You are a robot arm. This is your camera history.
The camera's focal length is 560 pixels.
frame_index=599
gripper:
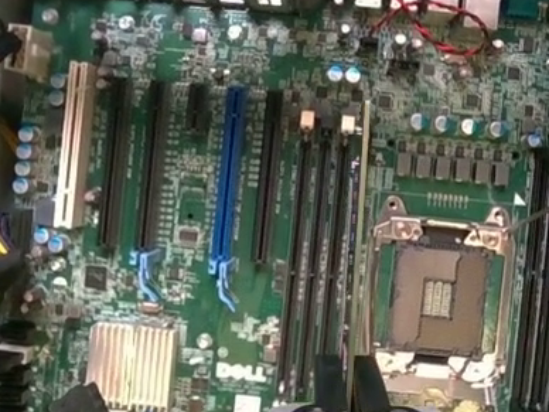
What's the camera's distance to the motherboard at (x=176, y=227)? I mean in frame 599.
That's 303 mm.
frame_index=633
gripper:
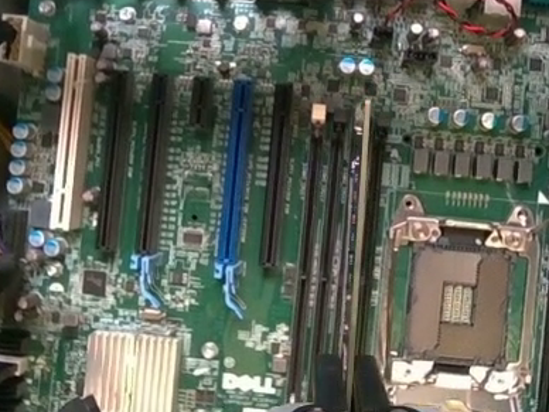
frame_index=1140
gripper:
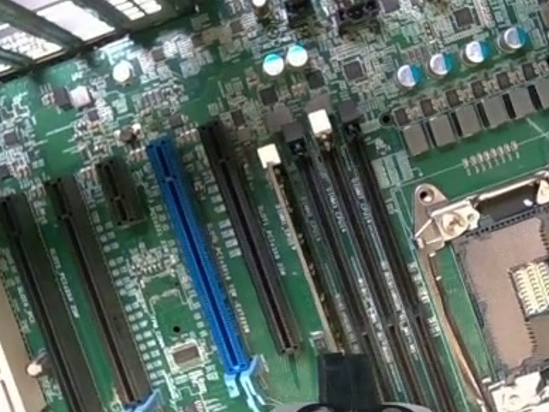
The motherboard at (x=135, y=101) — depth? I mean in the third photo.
Estimated at 214 mm.
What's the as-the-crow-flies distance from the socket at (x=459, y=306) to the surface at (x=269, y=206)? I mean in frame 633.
~107 mm
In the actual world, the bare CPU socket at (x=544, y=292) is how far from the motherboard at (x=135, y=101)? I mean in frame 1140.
That's roughly 173 mm.
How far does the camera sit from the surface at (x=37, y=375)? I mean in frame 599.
Around 313 mm.
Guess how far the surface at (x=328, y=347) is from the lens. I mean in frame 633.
Depth: 281 mm.
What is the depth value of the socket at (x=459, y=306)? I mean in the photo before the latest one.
I'd say 277 mm.
